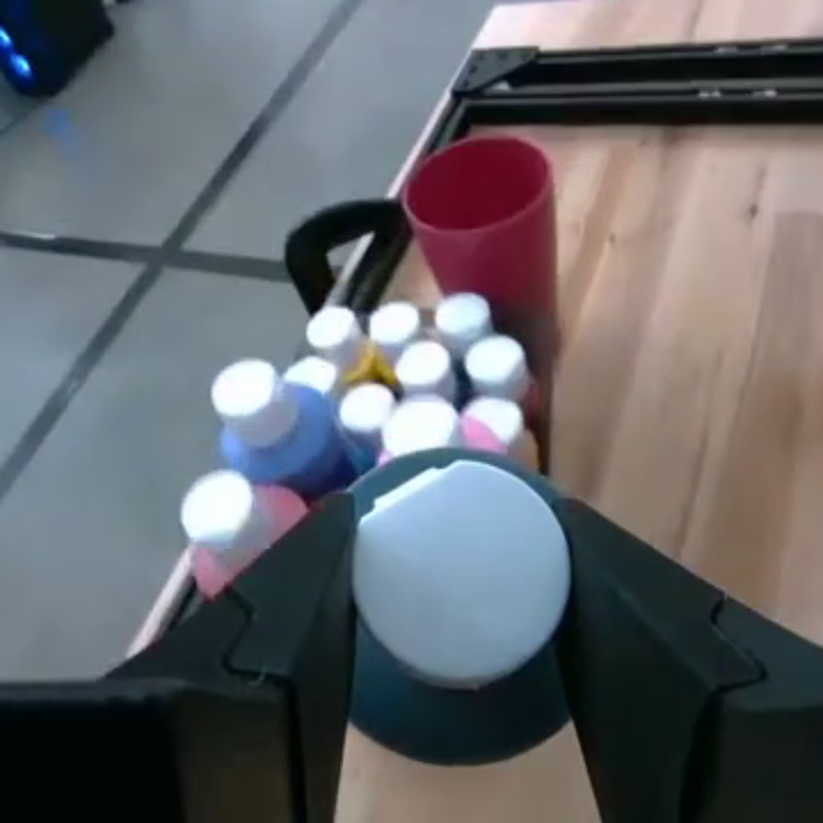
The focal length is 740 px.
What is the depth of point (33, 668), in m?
1.45
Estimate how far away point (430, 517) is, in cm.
8.6
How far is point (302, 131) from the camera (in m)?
2.33
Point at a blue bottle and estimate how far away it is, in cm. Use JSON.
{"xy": [280, 442], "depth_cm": 28.8}
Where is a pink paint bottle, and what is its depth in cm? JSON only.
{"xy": [238, 515], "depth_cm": 25.3}
